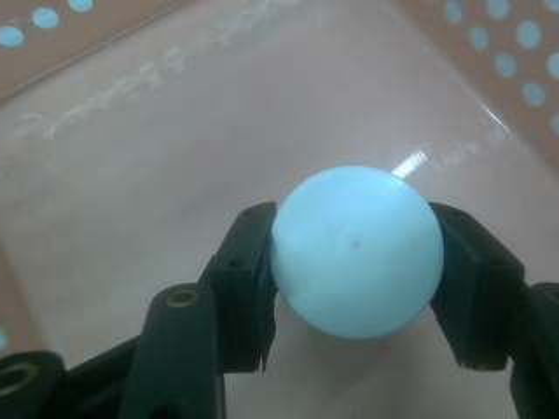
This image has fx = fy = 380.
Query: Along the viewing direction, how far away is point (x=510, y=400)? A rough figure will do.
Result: 5 inches
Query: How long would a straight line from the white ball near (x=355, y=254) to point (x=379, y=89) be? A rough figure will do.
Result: 4 inches
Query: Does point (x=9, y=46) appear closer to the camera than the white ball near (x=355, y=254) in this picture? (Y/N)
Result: N
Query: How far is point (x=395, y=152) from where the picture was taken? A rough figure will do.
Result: 6 inches
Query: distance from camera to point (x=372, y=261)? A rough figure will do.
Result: 3 inches
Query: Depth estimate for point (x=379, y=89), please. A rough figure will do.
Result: 6 inches
